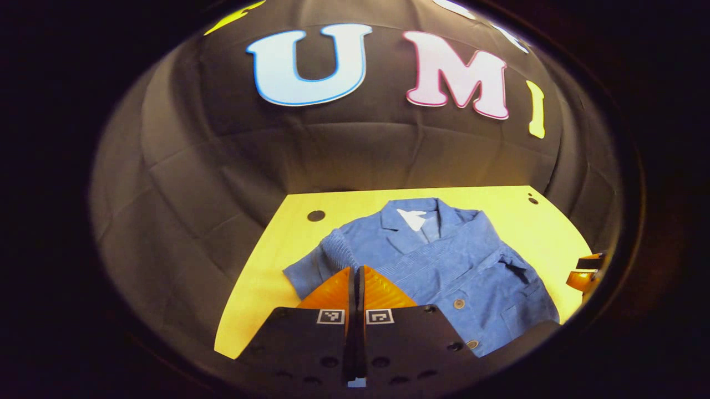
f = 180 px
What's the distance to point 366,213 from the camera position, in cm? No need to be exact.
51 cm

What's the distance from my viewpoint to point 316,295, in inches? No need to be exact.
4 in

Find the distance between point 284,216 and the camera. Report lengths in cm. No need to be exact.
52 cm

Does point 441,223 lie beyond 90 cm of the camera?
no

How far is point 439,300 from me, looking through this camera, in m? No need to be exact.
0.23 m

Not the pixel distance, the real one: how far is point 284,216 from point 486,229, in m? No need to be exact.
0.58 m

